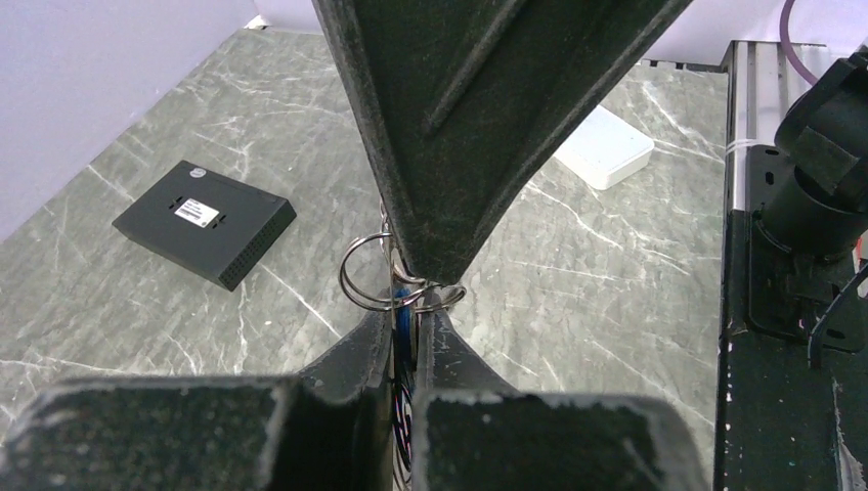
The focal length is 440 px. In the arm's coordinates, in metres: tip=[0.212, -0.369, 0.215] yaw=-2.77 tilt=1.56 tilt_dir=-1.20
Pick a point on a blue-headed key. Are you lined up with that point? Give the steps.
Blue-headed key: at (403, 320)
Spot straight below the gripper: (461, 451)
Offset right in the image ≈ 0.002 m
Offset up in the image ≈ -0.023 m, ignoring height (the point only appears above the landing spot because of the viewpoint)
Image right, in the arm's axes = (cos(yaw), sin(yaw)) = (cos(-2.77), sin(-2.77)) = (-0.932, -0.363)
Image up, in the arm's axes = (-sin(yaw), cos(yaw)) = (0.363, -0.932)
Move = offset right * image right + offset up * image up = 0.002 * (-0.932, -0.363) + (-0.023) * (0.363, -0.932) = (-0.010, 0.021) m
Target = tip + move = (0.212, -0.369) + (-0.010, 0.021) = (0.202, -0.348) m
Distance to move = sqrt((-0.010)^2 + 0.021^2) = 0.023 m
Lined up (within 0.02 m)? 0.023 >= 0.02, so no
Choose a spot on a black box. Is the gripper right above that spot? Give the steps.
Black box: at (205, 222)
Spot straight below the gripper: (461, 451)
Offset right in the image ≈ -0.241 m
Offset up in the image ≈ 0.205 m
Image right, in the arm's axes = (cos(yaw), sin(yaw)) = (cos(-2.77), sin(-2.77)) = (-0.932, -0.363)
Image up, in the arm's axes = (-sin(yaw), cos(yaw)) = (0.363, -0.932)
Move = offset right * image right + offset up * image up = -0.241 * (-0.932, -0.363) + 0.205 * (0.363, -0.932) = (0.299, -0.104) m
Target = tip + move = (0.212, -0.369) + (0.299, -0.104) = (0.511, -0.473) m
Distance to move = sqrt(0.299^2 + (-0.104)^2) = 0.317 m
Lined up (within 0.02 m)? 0.317 >= 0.02, so no
